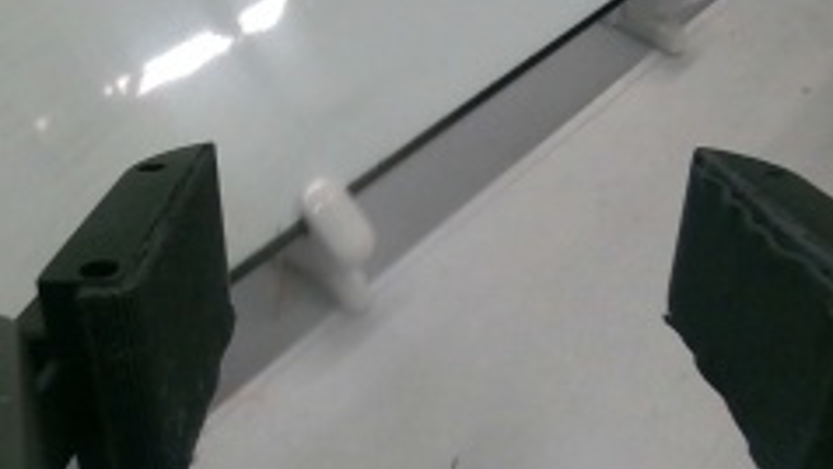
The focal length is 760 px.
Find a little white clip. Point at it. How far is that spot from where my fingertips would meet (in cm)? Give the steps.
Where the fingertips would meet: at (439, 240), depth ~ 10.8 cm
Little white clip: at (337, 222), depth ~ 18.5 cm
Ahead = object depth - fingertip depth = 18.5 - 10.8 = 7.7 cm
Right of the fingertips ~ -2.1 cm
Down from the fingertips ~ -0.8 cm
Distance = sqrt(ahead**2 + right**2 + down**2) = sqrt(7.7**2 + (-2.1)**2 + (-0.8)**2) = 8.0 cm
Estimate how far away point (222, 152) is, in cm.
17.7
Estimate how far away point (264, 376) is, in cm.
19.4
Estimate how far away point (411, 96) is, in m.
0.207
